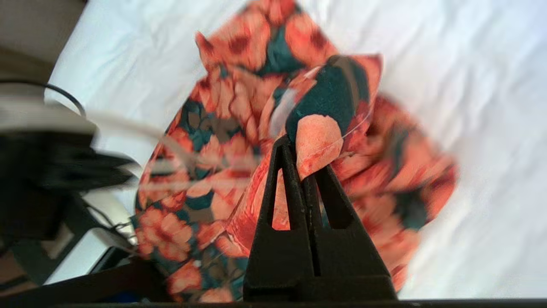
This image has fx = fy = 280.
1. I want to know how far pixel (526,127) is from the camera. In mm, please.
314 millimeters
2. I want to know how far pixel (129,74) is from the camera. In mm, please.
526 millimeters
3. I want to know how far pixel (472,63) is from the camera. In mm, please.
334 millimeters
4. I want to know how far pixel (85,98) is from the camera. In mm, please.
550 millimeters
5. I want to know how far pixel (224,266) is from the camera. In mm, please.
431 millimeters
